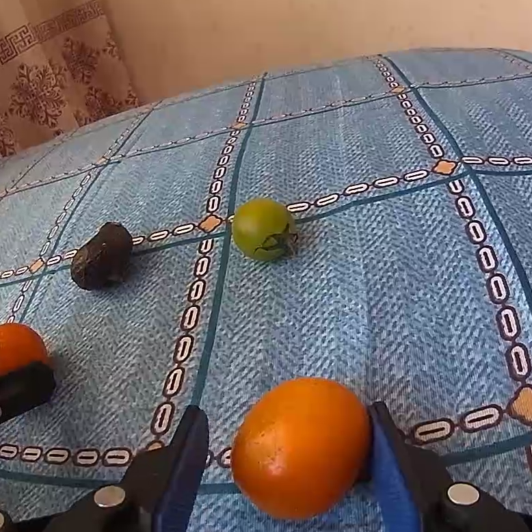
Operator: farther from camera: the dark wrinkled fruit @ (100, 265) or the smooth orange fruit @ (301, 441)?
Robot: the dark wrinkled fruit
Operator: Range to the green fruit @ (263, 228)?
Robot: 0.176 m
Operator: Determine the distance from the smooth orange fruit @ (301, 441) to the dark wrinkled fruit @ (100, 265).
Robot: 0.142 m
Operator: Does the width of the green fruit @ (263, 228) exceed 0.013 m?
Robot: yes
